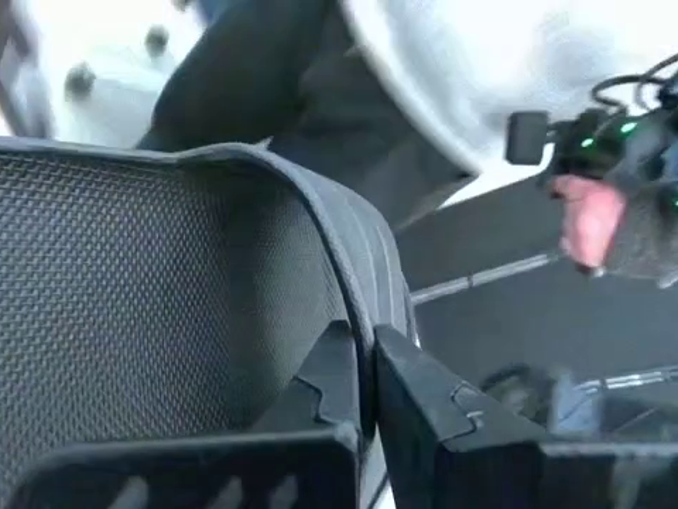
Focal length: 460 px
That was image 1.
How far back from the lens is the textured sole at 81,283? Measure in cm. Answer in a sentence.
The textured sole at 81,283 has a depth from the camera of 12.6 cm.
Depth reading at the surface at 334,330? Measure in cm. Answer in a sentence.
The depth at the surface at 334,330 is 10.1 cm.
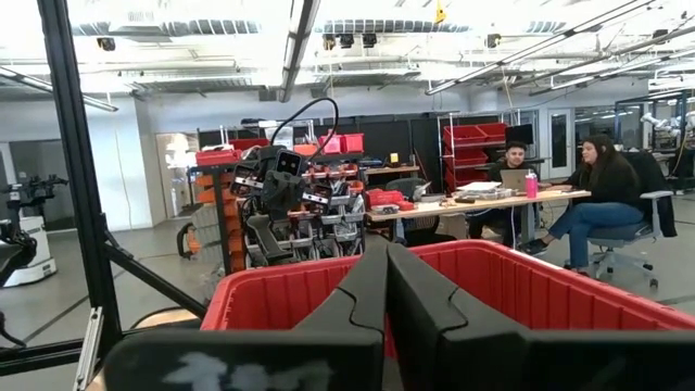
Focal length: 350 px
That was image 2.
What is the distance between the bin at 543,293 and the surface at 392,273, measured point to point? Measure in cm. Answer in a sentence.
A straight line from the bin at 543,293 to the surface at 392,273 would be 45.5 cm long.
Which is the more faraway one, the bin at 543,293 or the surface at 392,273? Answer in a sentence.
Checking the bin at 543,293 against the surface at 392,273, the farther from the camera turns out to be the bin at 543,293.
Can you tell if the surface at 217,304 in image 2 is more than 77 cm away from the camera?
nope
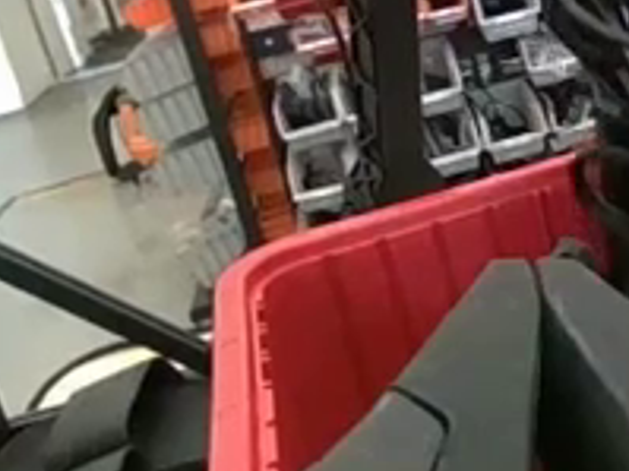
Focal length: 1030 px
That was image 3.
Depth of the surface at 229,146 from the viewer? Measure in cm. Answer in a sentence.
The surface at 229,146 lies at roughly 272.7 cm from the camera.
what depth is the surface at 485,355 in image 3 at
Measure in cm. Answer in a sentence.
The depth of the surface at 485,355 in image 3 is 7.9 cm.
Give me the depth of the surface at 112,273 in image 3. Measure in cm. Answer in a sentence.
From where the picture was taken, the surface at 112,273 in image 3 is about 352.2 cm away.
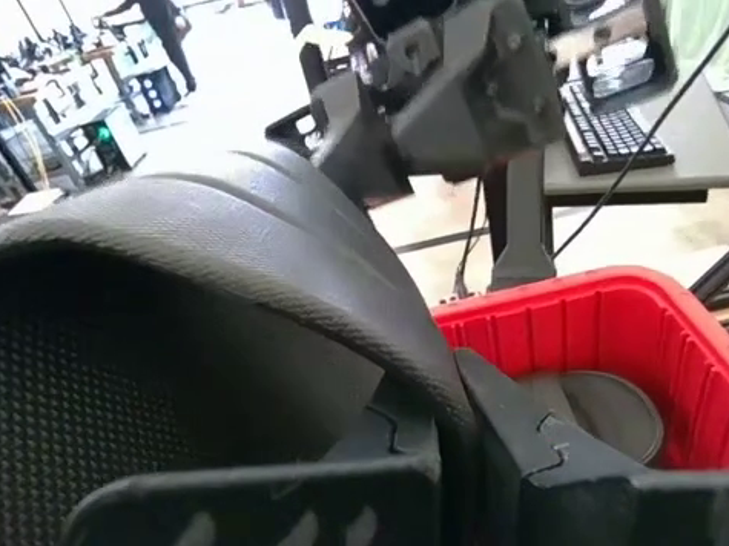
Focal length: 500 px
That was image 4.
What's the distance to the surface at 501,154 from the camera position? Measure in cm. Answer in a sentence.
From the viewpoint of this photo, the surface at 501,154 is 21.9 cm away.
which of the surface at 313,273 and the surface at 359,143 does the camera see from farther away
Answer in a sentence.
Comparing the surface at 313,273 with the surface at 359,143, the object at greater depth is the surface at 359,143.
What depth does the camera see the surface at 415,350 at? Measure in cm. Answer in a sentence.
The distance between the lens and the surface at 415,350 is 7.7 cm.
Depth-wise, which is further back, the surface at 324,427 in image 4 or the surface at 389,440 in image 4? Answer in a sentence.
Out of the surface at 324,427 in image 4 and the surface at 389,440 in image 4, the one further from the camera is the surface at 324,427 in image 4.
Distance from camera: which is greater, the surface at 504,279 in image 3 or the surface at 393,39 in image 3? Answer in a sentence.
Seen from the camera, of the surface at 504,279 in image 3 and the surface at 393,39 in image 3 the further one is the surface at 393,39 in image 3.
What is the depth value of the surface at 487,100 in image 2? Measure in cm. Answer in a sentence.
The camera sees the surface at 487,100 in image 2 at a depth of 533.3 cm.
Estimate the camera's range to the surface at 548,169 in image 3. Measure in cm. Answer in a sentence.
The surface at 548,169 in image 3 has a depth from the camera of 55.3 cm.
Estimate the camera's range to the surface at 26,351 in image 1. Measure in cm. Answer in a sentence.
The camera sees the surface at 26,351 in image 1 at a depth of 11.7 cm.
